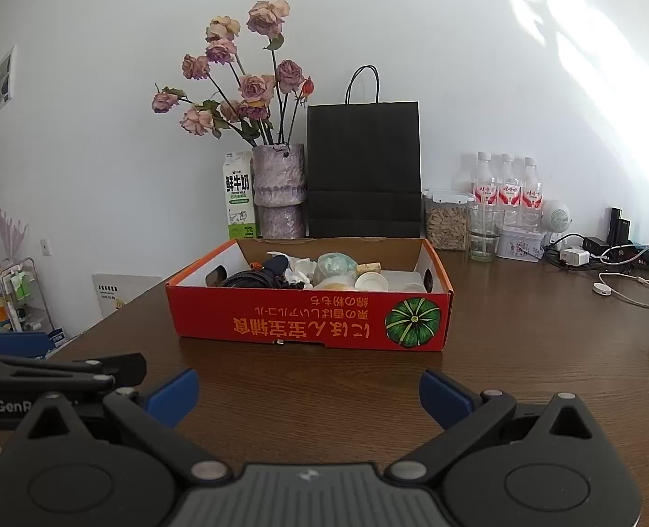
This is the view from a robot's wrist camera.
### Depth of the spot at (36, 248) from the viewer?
Roughly 126.5 centimetres

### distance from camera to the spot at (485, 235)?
Roughly 66.6 centimetres

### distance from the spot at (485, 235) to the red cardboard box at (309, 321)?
Roughly 48.8 centimetres

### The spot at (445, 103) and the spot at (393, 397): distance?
Roughly 71.2 centimetres

